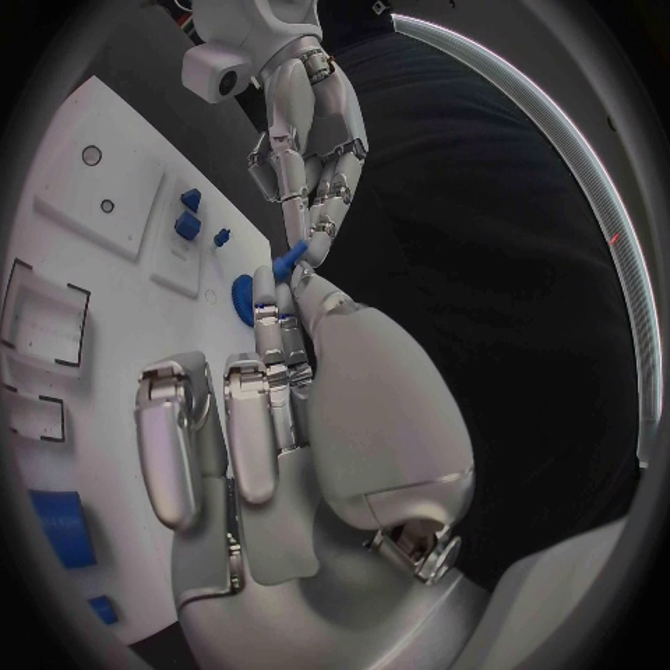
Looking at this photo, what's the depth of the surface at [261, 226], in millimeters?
Around 347 mm.
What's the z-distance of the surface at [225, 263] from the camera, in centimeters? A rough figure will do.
Around 22 cm.
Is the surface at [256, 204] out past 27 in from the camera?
No.
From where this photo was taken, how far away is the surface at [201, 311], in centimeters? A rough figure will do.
Around 17 cm.
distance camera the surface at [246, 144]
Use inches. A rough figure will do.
Around 14 in.
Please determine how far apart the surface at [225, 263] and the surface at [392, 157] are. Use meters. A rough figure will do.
Around 0.86 m.
